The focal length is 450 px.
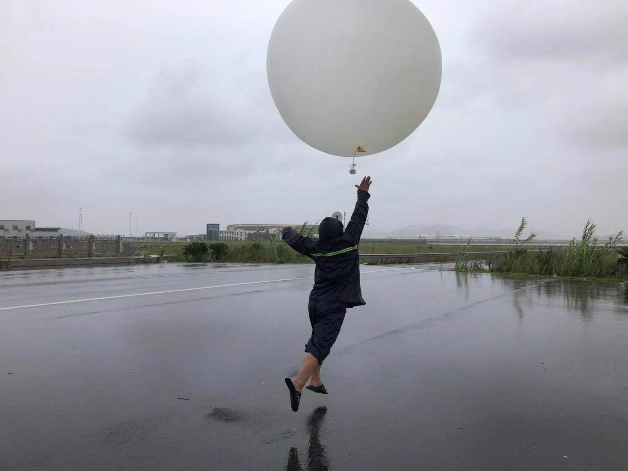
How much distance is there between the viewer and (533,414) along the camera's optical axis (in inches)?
139

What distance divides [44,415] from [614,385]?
16.2ft

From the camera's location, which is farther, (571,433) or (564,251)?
(564,251)

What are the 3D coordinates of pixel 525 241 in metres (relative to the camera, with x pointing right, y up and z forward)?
(8.27, -0.23, 17.38)

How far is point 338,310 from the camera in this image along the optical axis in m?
3.90

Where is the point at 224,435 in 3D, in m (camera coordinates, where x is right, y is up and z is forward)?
(-0.62, -1.38, 3.07)

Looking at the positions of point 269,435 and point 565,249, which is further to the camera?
point 565,249

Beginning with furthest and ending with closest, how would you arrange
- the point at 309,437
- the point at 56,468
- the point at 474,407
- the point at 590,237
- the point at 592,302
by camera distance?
1. the point at 590,237
2. the point at 592,302
3. the point at 474,407
4. the point at 309,437
5. the point at 56,468

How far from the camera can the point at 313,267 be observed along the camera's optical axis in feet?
61.0

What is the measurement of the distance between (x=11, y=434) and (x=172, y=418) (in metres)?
1.04

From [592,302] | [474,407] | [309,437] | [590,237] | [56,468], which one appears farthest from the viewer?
[590,237]

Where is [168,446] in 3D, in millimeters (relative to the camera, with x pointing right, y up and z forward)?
(-947, -1372, 2891)

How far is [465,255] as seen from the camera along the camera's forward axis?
18.4 m

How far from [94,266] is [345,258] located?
56.6 feet

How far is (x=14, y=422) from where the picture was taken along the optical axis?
3.20 m

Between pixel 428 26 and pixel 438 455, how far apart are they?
3.85 m

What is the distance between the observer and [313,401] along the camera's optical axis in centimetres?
380

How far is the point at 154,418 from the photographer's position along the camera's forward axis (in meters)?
3.32

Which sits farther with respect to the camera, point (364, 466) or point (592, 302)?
point (592, 302)

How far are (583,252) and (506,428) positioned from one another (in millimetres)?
14758

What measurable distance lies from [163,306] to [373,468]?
6247mm

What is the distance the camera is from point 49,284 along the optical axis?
1103cm

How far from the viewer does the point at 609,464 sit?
8.99ft
